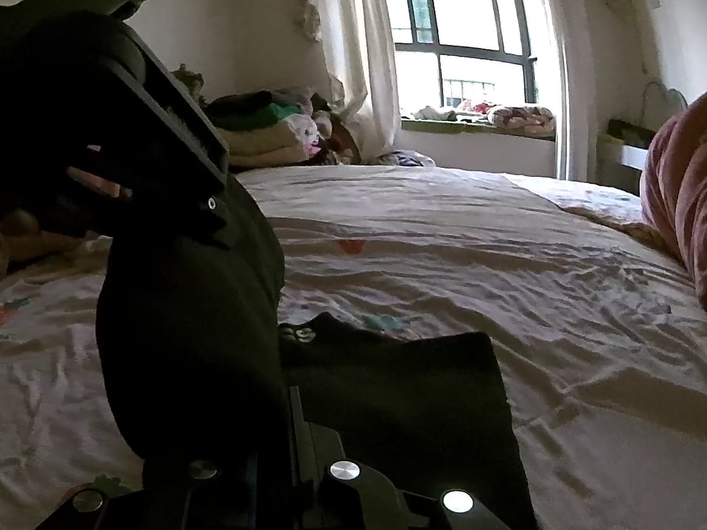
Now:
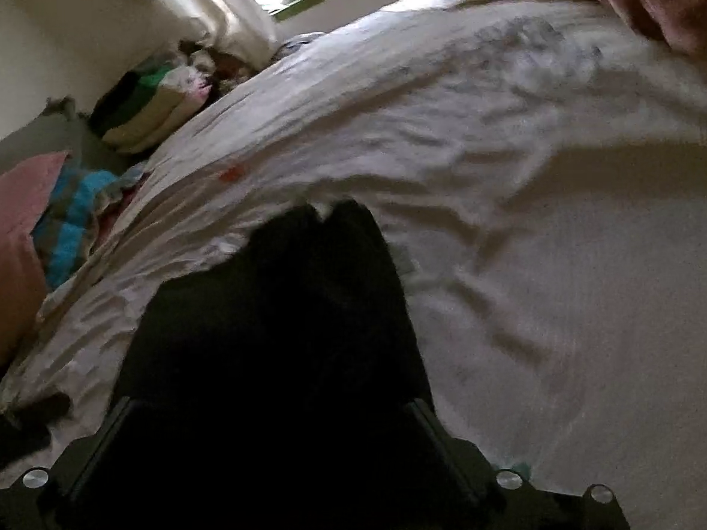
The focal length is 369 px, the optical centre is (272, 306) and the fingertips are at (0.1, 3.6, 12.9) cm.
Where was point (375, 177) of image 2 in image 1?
[492, 322]
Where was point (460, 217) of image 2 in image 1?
[551, 385]
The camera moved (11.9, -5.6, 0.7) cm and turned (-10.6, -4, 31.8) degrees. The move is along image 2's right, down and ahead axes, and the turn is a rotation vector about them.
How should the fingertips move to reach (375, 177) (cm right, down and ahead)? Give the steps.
Same point in image 1: (492, 322)
Lens distortion: too large to triangulate
Estimated depth ≈ 29.4 cm
Right of the camera ≈ 8.9 cm
Down from the camera ≈ -11.1 cm
From the fingertips = (right, down, depth) - fingertips = (8.9, -11.1, 29.4) - (0.1, 3.6, 12.9) = (8.8, -14.7, 16.5) cm
Would the fingertips close on that exact spot? no
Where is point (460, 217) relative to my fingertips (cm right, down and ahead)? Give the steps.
Same point in image 1: (551, 385)
Lens distortion: too large to triangulate
Estimated depth ≈ 21.6 cm
Right of the camera ≈ 12.4 cm
Down from the camera ≈ -5.9 cm
From the fingertips = (right, down, depth) - fingertips = (12.4, -5.9, 21.6) - (0.1, 3.6, 12.9) = (12.3, -9.5, 8.7) cm
Would the fingertips close on that exact spot? no
